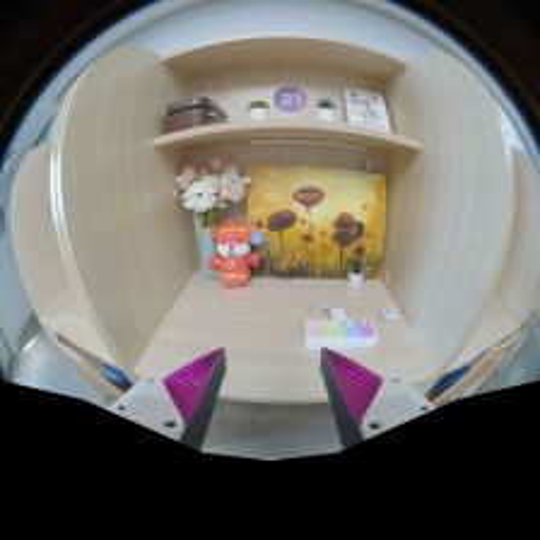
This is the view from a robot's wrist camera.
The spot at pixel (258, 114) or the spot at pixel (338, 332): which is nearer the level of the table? spot at pixel (338, 332)
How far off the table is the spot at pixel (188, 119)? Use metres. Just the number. 0.560
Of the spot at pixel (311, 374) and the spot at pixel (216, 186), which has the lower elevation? spot at pixel (311, 374)
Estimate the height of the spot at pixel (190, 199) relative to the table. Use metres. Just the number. 0.318
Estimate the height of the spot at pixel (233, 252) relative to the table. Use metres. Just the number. 0.137
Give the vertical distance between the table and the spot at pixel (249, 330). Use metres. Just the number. 0.000
